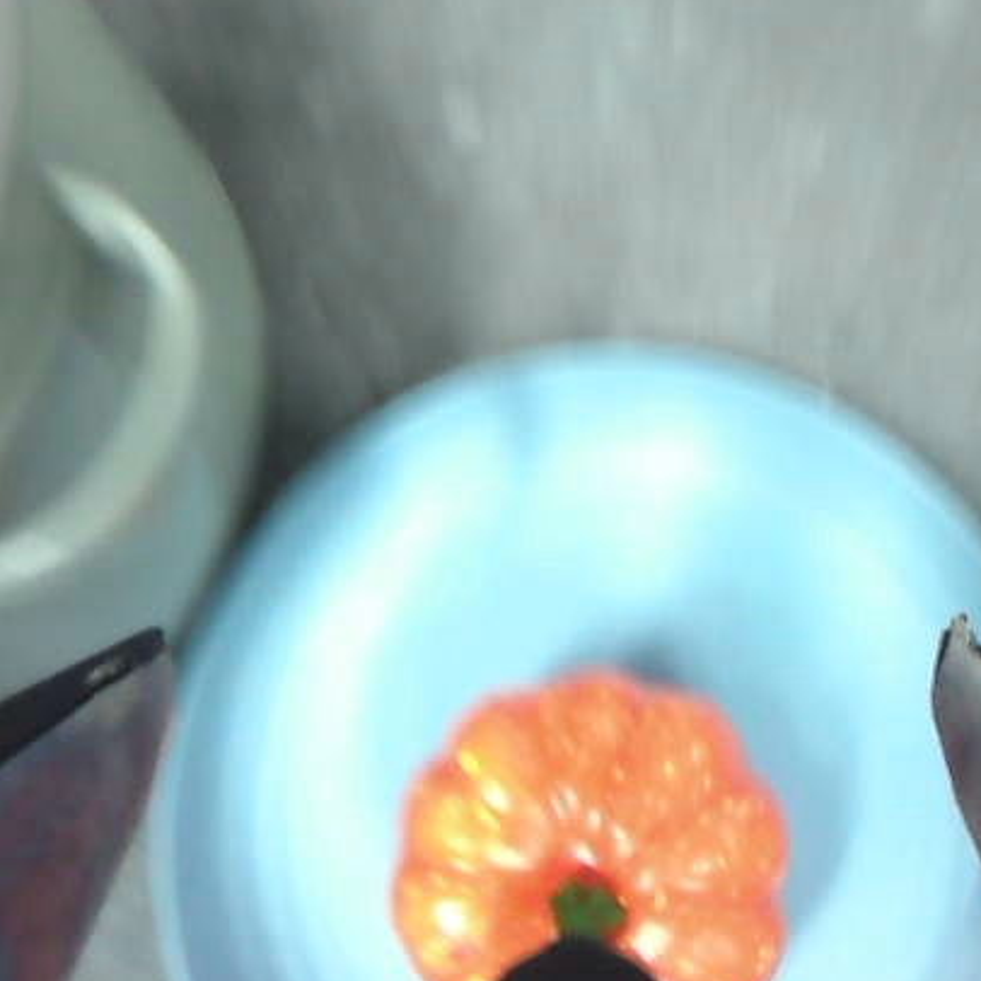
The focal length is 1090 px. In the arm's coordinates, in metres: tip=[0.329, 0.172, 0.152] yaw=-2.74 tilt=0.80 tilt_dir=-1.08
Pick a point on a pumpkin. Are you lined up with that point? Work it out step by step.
Pumpkin: pixel (593, 842)
Going straight down, the gripper lands at: (591, 758)
Error right in the picture ~ 0.000 m
Error up in the picture ~ -0.014 m
Picture right, in the arm's axes = (cos(yaw), sin(yaw)) = (cos(-2.74), sin(-2.74)) = (-0.920, -0.391)
Picture up, in the arm's axes = (-sin(yaw), cos(yaw)) = (0.391, -0.920)
Move = error right * picture right + error up * picture up = 0.000 * (-0.920, -0.391) + (-0.014) * (0.391, -0.920) = (-0.005, 0.013) m
Target = tip + move = (0.329, 0.172) + (-0.005, 0.013) = (0.324, 0.185) m
Length of the move = sqrt((-0.005)**2 + 0.013**2) = 0.014 m
Lined up (within 0.02 m)? 0.014 < 0.02, so yes
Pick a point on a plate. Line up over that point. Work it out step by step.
Plate: pixel (588, 501)
Going straight down, the gripper lands at: (591, 758)
Error right in the picture ~ -0.003 m
Error up in the picture ~ 0.072 m
Picture right, in the arm's axes = (cos(yaw), sin(yaw)) = (cos(-2.74), sin(-2.74)) = (-0.920, -0.391)
Picture up, in the arm's axes = (-sin(yaw), cos(yaw)) = (0.391, -0.920)
Move = error right * picture right + error up * picture up = -0.003 * (-0.920, -0.391) + 0.072 * (0.391, -0.920) = (0.031, -0.065) m
Target = tip + move = (0.329, 0.172) + (0.031, -0.065) = (0.360, 0.107) m
Length of the move = sqrt(0.031**2 + (-0.065)**2) = 0.072 m
Already lined up (within 0.02 m)? 0.072 >= 0.02, so no
